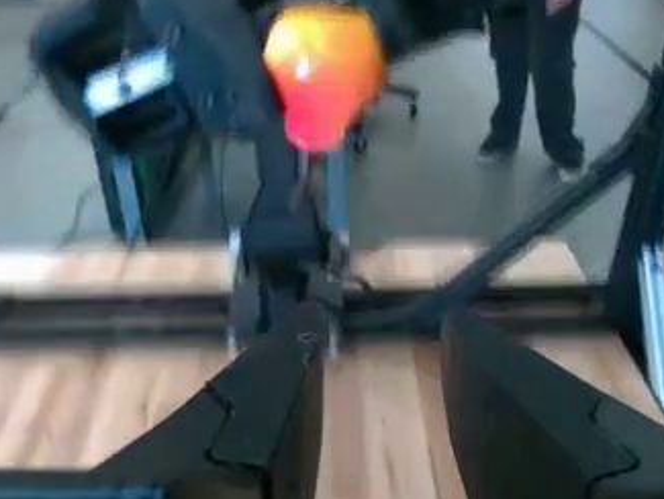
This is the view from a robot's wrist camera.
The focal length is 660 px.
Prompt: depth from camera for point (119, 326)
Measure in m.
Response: 0.722 meters.

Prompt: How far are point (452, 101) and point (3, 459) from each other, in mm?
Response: 3130 millimeters.

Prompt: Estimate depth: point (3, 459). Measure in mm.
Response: 594 millimeters.

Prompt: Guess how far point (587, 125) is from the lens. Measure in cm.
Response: 315.6 centimeters.

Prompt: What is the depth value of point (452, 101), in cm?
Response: 342.8 centimeters.

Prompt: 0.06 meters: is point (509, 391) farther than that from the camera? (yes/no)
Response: Yes.

